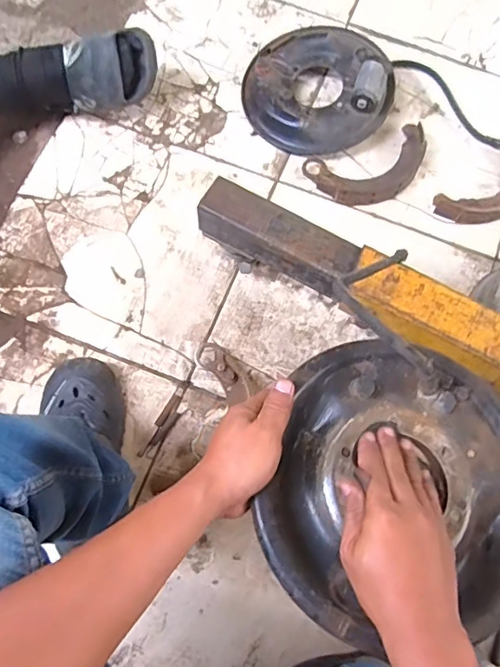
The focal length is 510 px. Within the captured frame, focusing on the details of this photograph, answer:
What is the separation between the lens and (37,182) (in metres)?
0.91

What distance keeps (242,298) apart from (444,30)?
2.305 feet

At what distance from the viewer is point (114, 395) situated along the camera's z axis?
728mm

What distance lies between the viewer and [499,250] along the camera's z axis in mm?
888

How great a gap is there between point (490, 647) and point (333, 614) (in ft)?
1.40

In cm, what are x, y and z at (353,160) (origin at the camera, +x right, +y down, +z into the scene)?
(18.9, -31.3, 95.4)

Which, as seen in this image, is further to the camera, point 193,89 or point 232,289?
point 193,89

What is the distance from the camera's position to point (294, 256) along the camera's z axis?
69.8 cm

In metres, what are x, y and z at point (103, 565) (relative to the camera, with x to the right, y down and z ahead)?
(-0.095, 0.152, 0.328)

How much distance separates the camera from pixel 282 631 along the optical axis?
66.9 cm

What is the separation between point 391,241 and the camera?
0.90m

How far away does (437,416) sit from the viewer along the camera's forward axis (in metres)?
0.49

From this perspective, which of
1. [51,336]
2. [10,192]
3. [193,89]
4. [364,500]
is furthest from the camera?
[193,89]

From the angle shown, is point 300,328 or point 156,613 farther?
point 300,328

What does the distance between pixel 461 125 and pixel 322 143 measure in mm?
277

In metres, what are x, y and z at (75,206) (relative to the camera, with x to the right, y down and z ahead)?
(-0.297, -0.214, 0.898)

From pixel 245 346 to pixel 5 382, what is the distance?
36.9cm

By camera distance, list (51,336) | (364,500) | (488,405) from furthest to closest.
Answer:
(51,336) → (488,405) → (364,500)

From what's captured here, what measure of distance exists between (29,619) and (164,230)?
687 mm

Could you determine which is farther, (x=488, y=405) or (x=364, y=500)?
(x=488, y=405)

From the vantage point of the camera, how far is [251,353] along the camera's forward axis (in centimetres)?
81.5

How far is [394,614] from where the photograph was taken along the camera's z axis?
331 mm

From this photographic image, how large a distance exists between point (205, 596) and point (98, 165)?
0.73m
